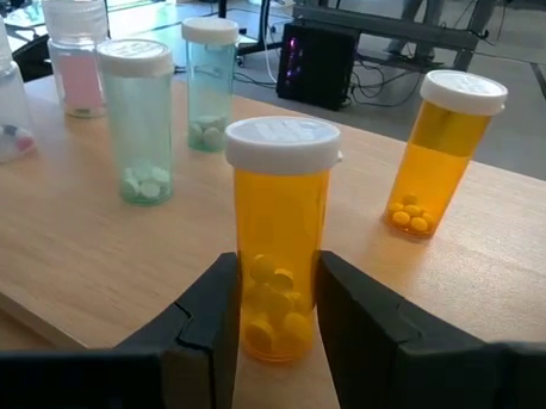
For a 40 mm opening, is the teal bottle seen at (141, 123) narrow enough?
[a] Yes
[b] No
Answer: [a]
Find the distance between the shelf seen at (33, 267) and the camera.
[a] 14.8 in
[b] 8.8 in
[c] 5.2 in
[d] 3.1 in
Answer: [c]
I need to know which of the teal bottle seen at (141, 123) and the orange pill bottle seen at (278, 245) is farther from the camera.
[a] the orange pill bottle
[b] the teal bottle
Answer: [b]
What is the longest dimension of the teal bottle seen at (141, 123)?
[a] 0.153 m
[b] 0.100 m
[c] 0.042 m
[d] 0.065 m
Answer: [d]
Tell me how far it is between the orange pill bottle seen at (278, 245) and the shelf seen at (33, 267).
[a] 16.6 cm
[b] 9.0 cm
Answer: [b]
